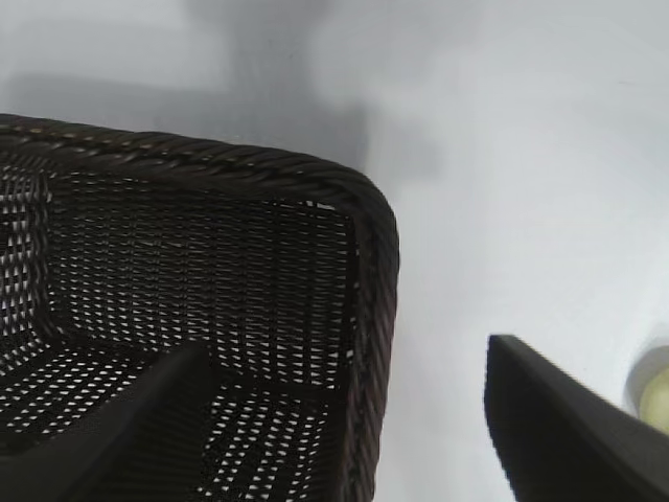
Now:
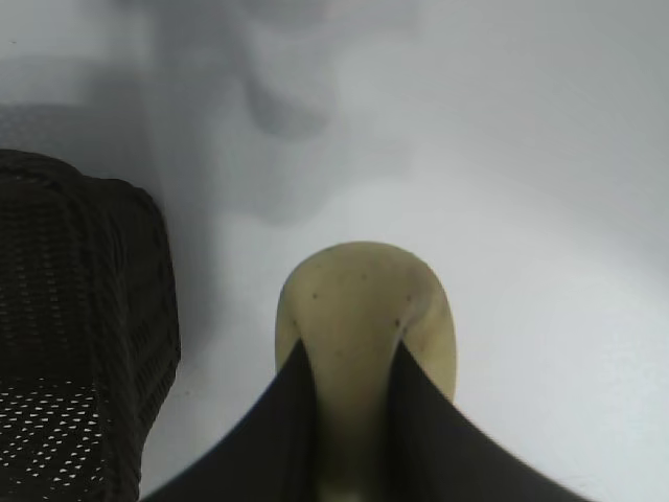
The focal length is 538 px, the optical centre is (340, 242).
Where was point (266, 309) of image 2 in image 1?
hidden
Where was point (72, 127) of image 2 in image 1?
[340, 159]
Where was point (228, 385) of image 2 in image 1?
[434, 438]
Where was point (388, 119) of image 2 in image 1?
out of view
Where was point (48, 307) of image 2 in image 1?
[271, 321]
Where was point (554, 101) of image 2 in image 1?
out of view
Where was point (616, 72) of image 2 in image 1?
out of view
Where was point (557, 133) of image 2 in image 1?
out of view
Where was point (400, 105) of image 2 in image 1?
out of view
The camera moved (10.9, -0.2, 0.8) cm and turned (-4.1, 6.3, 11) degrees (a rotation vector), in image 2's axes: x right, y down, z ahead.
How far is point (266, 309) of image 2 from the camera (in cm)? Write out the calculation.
Match in image 1: hidden, so can't triangulate
Depth ≈ 32.3 cm
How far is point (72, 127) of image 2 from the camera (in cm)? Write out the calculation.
Match in image 1: (340, 159)
Lens distortion: small
Without the rotation = (340, 159) rotated by (4.1, -6.3, -11) degrees = (261, 126)
Disparity in x = 261 - 72 = 189 px
Pixels from centre = 261 - 340 = -79 px
Depth = (focal length * move right - pixels from centre * move ahead) / disparity = (538 * 10.9 - (-79) * 0.8) / 189 = (5864.2 - (-63.2)) / 189 = 5927.4 / 189 = 31.4 cm
